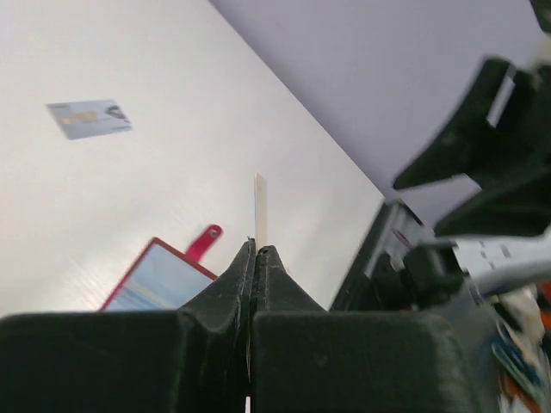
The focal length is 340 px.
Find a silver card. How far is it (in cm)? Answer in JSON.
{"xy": [90, 118], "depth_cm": 42.4}
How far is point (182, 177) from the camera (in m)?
0.464
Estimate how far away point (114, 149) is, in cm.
42.3
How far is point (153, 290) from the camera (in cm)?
35.6
